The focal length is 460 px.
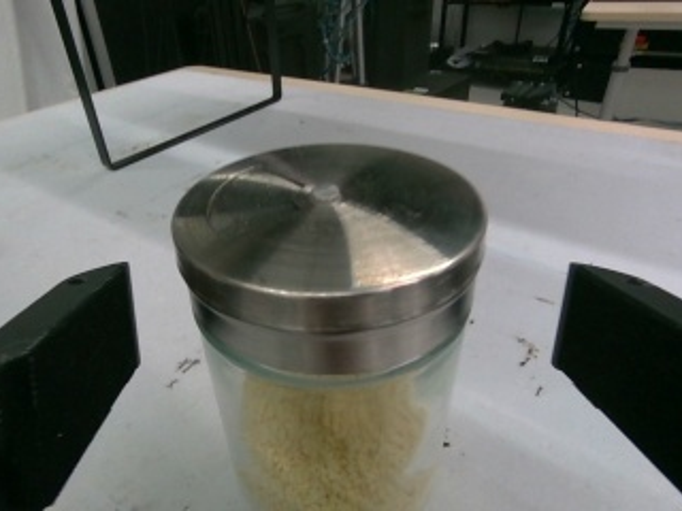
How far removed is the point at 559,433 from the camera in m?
0.154

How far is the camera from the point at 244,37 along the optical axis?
1305mm

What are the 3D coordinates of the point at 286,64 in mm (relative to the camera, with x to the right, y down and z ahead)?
(-233, -812, 1950)

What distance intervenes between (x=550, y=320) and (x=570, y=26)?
2.857 metres

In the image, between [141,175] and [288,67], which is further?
[288,67]

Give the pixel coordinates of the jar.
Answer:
[331,320]

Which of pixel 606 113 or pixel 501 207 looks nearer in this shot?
pixel 501 207

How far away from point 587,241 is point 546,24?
10.114ft

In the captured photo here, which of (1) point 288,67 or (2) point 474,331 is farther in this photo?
(1) point 288,67

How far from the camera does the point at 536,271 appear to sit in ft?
0.741

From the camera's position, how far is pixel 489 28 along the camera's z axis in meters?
3.012

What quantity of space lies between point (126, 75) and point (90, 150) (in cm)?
168.9

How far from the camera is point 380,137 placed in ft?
1.229

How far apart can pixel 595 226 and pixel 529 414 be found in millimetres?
140

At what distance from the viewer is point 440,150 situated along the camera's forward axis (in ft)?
1.146

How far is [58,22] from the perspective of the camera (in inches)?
10.88

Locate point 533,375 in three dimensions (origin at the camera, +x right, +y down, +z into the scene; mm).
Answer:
(69, 44, 174)

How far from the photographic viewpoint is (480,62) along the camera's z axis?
2858 millimetres
